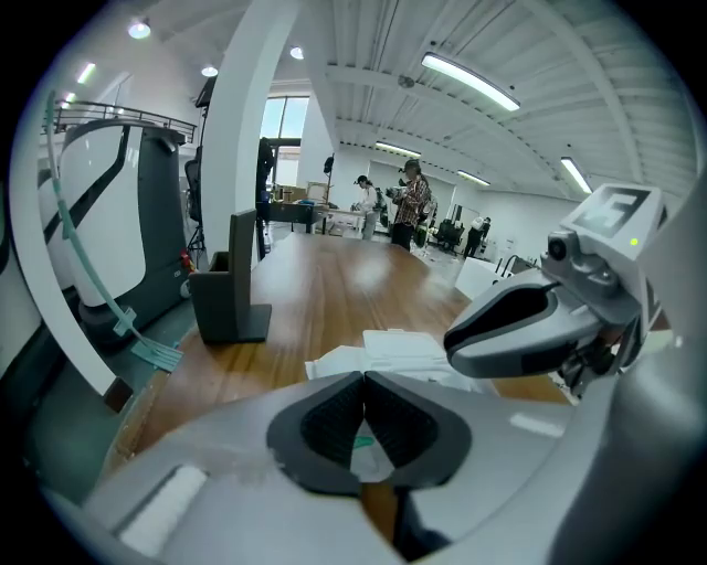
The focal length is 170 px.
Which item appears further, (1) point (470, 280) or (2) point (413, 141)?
(2) point (413, 141)

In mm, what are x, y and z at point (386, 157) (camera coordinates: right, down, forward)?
(877, -3904, 4259)

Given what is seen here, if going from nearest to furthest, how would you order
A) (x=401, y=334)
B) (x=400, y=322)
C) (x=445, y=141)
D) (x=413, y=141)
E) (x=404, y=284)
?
1. (x=401, y=334)
2. (x=400, y=322)
3. (x=404, y=284)
4. (x=445, y=141)
5. (x=413, y=141)

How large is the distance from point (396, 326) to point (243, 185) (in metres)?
0.981

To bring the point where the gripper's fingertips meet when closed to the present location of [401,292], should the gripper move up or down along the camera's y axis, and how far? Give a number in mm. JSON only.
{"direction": "up", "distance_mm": 37}

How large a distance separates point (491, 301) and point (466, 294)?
8.169 feet

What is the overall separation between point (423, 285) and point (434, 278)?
0.327 ft

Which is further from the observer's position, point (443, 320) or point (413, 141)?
point (413, 141)

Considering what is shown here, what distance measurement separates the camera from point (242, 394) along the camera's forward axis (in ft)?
0.446

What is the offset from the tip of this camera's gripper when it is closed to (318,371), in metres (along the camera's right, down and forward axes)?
(-0.052, 0.046, 0.070)

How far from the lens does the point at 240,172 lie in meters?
0.633

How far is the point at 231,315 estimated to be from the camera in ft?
0.558

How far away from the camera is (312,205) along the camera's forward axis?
1194 millimetres

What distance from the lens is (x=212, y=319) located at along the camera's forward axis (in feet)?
0.538

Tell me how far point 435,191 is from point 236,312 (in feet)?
19.953

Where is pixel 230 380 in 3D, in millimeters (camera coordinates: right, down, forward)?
(-141, 105, 144)

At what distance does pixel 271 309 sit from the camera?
10.27 inches

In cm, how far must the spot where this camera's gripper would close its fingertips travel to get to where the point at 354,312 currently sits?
19.3

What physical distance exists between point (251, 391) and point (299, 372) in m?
0.058

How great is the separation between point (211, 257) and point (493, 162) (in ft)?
17.426

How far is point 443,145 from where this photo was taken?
9.479 ft

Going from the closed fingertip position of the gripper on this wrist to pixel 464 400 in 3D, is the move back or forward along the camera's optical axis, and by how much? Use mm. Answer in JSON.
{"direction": "back", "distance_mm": 45}

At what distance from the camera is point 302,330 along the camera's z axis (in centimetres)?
23.9

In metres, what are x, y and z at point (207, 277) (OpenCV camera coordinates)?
(-0.161, -0.009, 0.144)

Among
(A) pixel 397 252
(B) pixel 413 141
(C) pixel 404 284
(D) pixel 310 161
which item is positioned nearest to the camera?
(C) pixel 404 284

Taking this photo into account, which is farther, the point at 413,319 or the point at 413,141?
the point at 413,141

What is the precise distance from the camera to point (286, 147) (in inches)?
179.35
